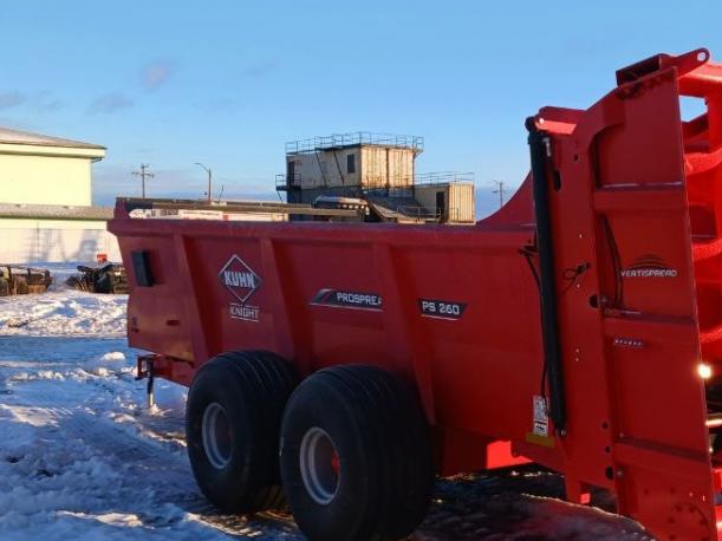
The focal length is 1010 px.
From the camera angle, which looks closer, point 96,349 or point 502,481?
point 502,481

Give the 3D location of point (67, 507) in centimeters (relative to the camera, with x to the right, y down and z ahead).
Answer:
(-197, 161, 696)

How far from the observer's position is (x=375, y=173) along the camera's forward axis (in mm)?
42355

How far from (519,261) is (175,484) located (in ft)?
12.6

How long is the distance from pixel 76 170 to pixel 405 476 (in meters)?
61.6

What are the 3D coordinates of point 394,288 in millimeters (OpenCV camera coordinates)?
(199, 110, 5979)

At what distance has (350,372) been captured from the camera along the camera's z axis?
5.89 metres

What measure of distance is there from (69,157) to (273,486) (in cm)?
6002

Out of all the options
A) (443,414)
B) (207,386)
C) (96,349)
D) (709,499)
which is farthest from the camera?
(96,349)

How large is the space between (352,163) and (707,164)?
119 feet

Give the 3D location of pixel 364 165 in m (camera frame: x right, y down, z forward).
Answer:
(0.20, -4.26, 42.14)

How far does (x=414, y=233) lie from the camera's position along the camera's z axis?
5714 millimetres

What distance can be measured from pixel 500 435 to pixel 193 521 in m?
2.23

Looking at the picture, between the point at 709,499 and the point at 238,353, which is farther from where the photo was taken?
the point at 238,353

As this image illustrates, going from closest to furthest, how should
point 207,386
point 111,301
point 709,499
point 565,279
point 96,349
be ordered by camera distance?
point 709,499, point 565,279, point 207,386, point 96,349, point 111,301

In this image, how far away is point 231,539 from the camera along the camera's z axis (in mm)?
6014

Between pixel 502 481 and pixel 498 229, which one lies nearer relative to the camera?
pixel 498 229

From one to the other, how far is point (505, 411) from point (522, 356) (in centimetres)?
37

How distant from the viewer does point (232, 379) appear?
673cm

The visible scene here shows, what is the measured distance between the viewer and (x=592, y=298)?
4514 mm

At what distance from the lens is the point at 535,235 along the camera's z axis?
4823mm

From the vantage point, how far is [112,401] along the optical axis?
36.9 feet

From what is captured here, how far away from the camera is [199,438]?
703cm
